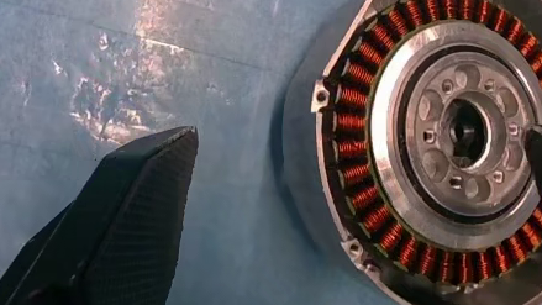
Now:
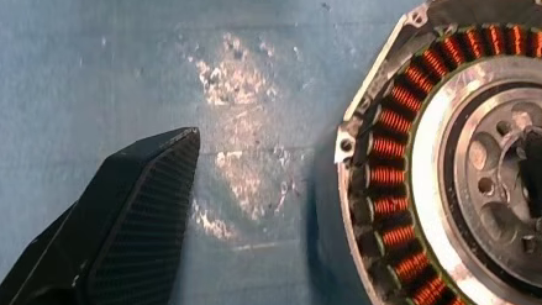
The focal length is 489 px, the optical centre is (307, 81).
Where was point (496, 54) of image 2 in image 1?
moved
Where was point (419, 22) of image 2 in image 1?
moved
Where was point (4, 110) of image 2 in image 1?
out of view
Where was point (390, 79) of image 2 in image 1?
moved
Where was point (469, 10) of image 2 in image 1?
moved
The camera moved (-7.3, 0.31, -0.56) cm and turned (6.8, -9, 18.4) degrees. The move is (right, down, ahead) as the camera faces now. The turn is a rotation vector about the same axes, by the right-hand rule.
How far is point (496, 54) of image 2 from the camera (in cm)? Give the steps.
Match in image 1: it moved, so can't triangulate
Depth by eye ≈ 11.8 cm
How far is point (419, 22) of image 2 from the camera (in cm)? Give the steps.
Match in image 1: it moved, so can't triangulate
Depth by eye ≈ 11.6 cm
